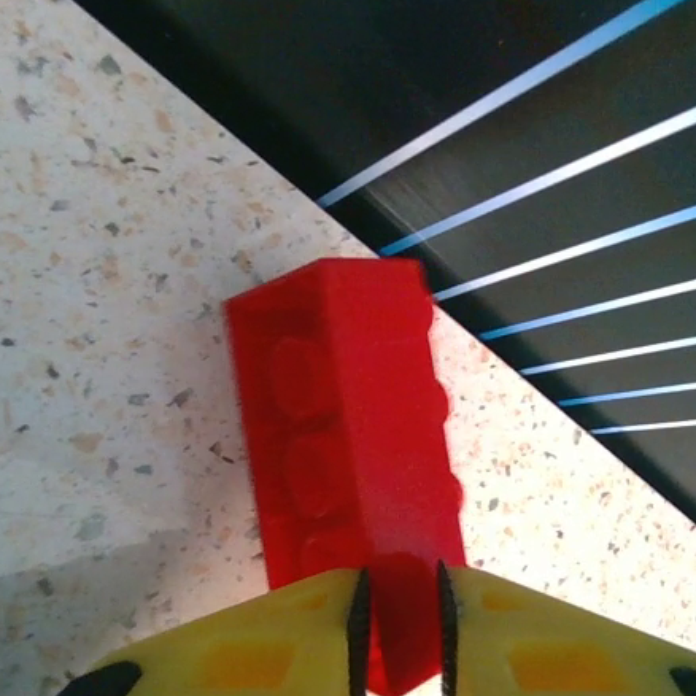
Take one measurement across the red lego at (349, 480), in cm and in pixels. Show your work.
Real size ≈ 3.4 cm
Opposite edges: (256, 495), (449, 464)
Size in pixels = √((449 - 256)² + (495 - 464)²) = 195 px
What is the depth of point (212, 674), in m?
0.063
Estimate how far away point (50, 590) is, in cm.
8.8
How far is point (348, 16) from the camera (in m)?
0.095
